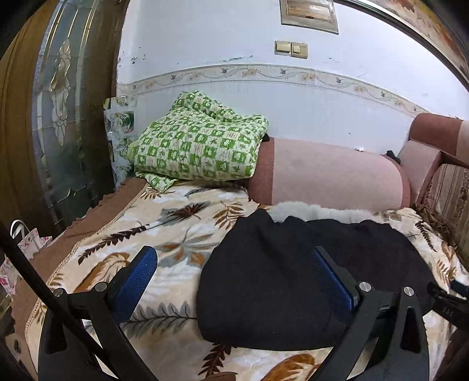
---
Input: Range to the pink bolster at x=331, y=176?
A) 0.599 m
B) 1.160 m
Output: A)
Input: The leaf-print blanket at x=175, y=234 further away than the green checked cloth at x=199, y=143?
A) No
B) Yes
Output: A)
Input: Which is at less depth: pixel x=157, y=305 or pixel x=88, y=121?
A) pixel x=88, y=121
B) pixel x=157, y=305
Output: B)
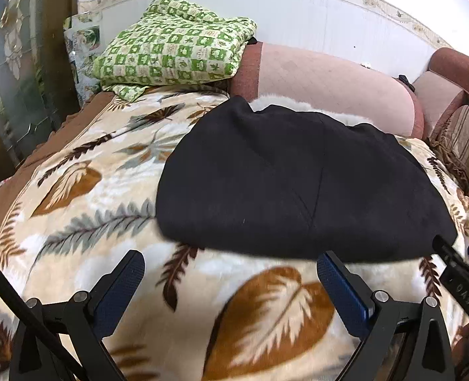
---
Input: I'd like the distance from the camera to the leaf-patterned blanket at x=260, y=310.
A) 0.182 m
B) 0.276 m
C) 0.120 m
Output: A)
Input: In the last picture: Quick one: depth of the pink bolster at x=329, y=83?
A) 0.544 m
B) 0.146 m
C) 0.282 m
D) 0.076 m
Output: A)
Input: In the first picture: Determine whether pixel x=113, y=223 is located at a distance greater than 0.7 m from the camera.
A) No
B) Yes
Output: A)
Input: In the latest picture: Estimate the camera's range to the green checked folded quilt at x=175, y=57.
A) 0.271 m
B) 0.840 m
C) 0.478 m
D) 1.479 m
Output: C)
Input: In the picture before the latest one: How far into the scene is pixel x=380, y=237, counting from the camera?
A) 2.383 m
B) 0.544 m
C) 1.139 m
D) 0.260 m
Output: D)
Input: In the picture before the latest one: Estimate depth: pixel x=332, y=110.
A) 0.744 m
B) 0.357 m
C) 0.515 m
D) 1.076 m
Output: A)
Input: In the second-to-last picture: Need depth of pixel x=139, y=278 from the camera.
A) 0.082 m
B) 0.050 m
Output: A)
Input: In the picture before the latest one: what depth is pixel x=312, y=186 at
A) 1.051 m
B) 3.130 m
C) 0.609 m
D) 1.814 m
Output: C)
